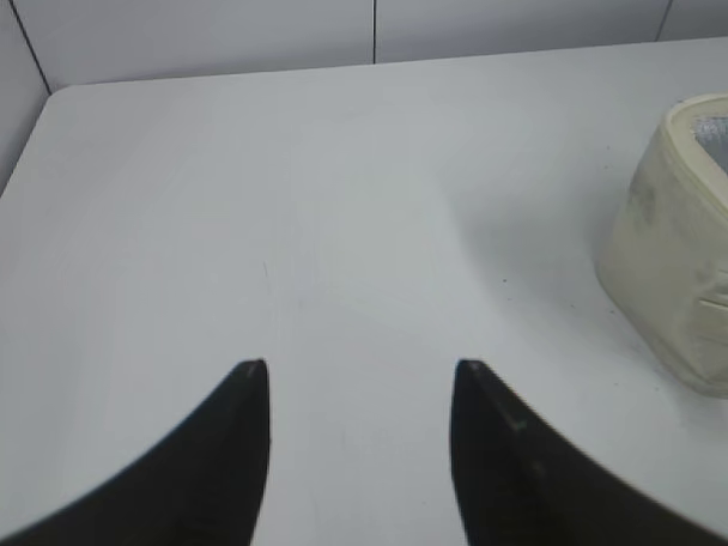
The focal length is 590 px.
### how far forward along the approach axis is the bag at (668, 265) relative to the finger tips
0.242 meters

### Test item: indicate whether the bag at (668, 265) is located left or right of the gripper.
right

